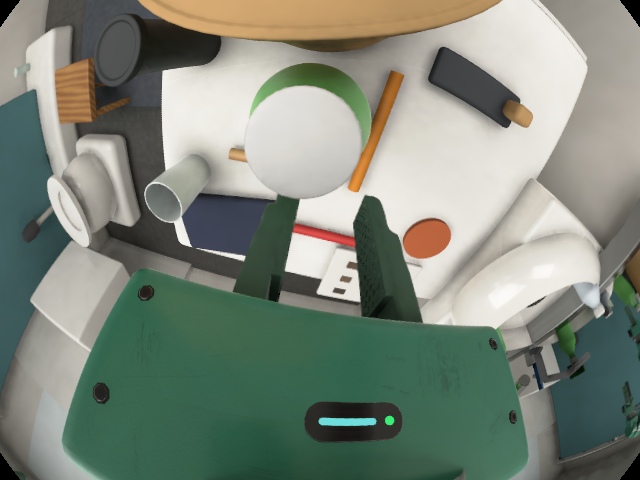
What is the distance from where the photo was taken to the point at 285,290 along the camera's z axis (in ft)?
6.407

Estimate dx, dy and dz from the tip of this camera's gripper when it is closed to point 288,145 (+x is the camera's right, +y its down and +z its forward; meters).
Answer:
(-0.014, 0.006, -0.087)

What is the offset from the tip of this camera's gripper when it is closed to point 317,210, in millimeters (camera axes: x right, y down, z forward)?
(-10, -13, 196)

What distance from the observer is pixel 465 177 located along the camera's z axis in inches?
10.90

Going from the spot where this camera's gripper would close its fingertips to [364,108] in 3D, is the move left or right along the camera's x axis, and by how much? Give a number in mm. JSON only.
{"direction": "right", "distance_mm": 18}

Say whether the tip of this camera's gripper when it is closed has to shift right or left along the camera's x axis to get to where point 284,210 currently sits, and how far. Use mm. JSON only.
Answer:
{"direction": "left", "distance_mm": 21}

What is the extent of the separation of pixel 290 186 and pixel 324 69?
8.3 cm

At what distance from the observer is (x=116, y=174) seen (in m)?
1.052

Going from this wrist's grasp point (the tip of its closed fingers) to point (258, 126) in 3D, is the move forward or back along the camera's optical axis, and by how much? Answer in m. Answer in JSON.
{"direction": "back", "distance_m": 0.090}

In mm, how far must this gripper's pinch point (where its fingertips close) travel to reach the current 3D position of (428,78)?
195

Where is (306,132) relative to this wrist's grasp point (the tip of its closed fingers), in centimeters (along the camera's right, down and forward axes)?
(-1.0, 0.3, -8.9)

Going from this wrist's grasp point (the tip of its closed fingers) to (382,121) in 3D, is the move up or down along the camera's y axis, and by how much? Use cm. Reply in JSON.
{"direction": "up", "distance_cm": 10.2}

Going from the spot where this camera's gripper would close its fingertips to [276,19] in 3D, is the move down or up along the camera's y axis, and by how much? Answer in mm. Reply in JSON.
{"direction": "up", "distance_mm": 56}

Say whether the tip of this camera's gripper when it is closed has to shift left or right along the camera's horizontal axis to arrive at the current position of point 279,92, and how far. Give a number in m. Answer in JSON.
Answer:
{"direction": "left", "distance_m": 0.016}

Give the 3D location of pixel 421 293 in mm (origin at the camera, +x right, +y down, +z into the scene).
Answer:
(221, 117, 462)

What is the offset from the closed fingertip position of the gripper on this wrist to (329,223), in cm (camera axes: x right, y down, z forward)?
(0.8, 0.5, 21.0)

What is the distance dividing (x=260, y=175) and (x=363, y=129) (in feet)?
0.247

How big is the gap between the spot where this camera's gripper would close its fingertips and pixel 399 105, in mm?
174

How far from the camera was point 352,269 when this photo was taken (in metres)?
0.406

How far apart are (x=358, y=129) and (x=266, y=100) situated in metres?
0.025
